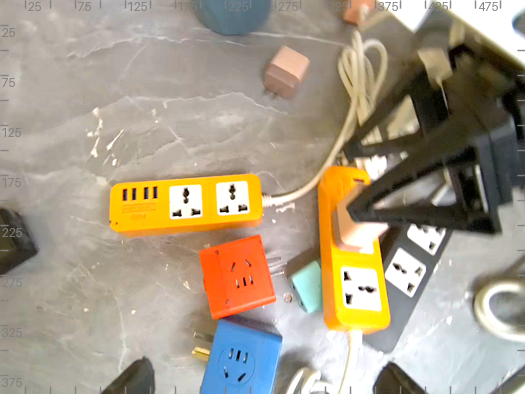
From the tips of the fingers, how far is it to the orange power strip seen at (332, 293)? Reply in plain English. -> Roughly 13.8 cm.
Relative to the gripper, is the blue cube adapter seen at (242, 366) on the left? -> yes
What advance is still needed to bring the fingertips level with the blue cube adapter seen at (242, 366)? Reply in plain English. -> About 8.7 cm.
